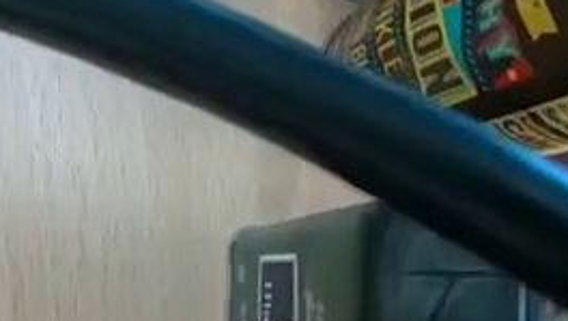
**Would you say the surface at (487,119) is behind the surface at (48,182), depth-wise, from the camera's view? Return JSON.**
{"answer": false}

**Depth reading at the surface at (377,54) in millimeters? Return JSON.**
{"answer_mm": 154}

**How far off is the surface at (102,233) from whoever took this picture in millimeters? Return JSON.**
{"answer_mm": 302}

